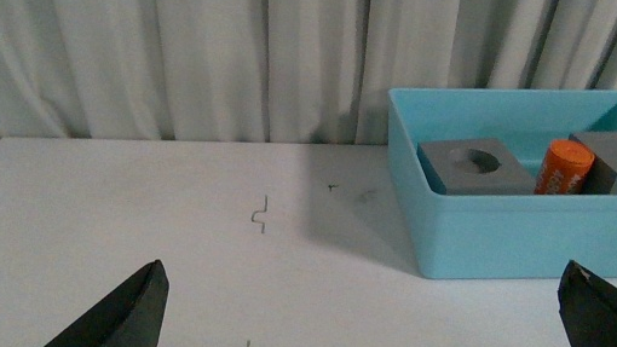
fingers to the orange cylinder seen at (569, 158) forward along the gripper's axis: 335 mm
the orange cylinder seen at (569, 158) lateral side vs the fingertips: Right
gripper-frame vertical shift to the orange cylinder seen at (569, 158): Down by 161 mm
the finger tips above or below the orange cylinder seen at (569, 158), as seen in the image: Below
